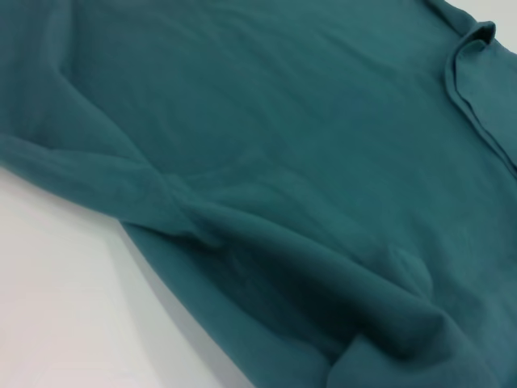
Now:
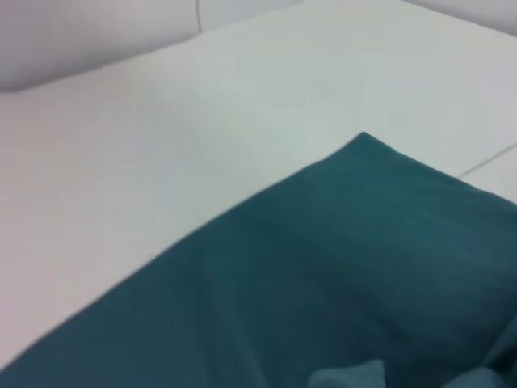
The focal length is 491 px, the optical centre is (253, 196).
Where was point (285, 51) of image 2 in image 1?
out of view
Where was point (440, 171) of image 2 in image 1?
out of view
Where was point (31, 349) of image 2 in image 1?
out of view
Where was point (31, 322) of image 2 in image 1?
out of view
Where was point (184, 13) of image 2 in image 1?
out of view
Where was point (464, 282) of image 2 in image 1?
[383, 63]
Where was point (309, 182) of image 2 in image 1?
out of view
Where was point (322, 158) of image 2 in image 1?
out of view
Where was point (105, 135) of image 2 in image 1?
out of view
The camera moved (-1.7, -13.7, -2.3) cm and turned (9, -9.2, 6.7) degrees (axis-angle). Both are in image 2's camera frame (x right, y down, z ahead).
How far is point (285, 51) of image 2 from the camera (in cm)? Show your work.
In image 1: out of view, so can't triangulate
Depth by eye ≈ 83.3 cm
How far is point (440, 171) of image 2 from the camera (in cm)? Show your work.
In image 1: out of view, so can't triangulate
Depth by eye ≈ 55.1 cm
